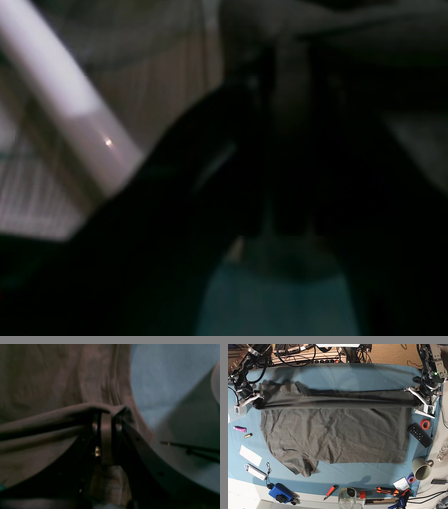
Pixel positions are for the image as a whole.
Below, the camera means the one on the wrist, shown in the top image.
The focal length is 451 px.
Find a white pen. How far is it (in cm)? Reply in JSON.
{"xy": [56, 78], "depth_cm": 15.0}
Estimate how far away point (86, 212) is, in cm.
15.6
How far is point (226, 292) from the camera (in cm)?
15.8
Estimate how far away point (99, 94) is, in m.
0.159
